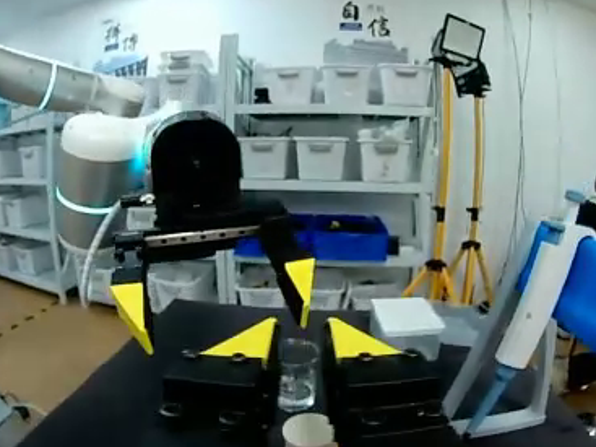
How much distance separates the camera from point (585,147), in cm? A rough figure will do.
Roughly 205 cm from the viewpoint.

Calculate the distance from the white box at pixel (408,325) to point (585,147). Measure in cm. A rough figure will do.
The distance is about 280 cm.

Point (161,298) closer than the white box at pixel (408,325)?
no

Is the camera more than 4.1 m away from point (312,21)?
no

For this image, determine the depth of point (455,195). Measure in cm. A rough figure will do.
Looks like 221 cm.

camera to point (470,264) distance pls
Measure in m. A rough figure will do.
1.89 m or so.

